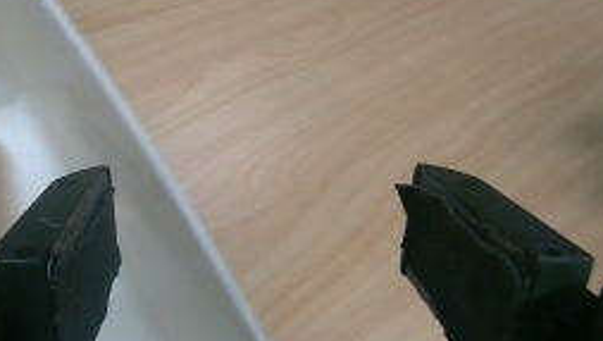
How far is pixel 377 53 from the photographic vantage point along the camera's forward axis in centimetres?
37.8

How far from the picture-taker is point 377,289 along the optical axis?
0.283m

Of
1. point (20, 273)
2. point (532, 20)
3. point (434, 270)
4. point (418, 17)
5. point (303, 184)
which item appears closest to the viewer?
point (20, 273)

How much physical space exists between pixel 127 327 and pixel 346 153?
6.56 inches

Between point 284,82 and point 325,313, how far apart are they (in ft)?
0.488

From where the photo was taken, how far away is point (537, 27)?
1.511 ft

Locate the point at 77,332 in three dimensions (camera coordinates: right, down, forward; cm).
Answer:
(-3.5, 2.5, 7.5)

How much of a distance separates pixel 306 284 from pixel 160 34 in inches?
7.03

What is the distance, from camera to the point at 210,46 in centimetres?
32.9

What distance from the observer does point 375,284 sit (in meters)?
0.284

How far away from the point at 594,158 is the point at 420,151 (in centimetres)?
14.1

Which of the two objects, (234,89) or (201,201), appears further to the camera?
(234,89)

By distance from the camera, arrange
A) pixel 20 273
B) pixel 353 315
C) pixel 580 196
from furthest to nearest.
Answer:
pixel 580 196 → pixel 353 315 → pixel 20 273

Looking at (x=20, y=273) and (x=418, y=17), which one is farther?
(x=418, y=17)

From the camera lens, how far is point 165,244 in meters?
0.240

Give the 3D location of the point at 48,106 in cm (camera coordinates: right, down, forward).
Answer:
(-13.1, -3.4, 25.6)

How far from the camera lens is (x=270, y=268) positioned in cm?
26.7

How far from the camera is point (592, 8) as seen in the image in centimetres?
50.4

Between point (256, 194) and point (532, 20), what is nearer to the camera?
point (256, 194)

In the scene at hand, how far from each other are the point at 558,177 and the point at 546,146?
25 mm

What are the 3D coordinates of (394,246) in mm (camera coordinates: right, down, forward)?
(52, 44, 301)

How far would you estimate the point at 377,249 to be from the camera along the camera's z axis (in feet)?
0.972

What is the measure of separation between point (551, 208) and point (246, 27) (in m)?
0.231
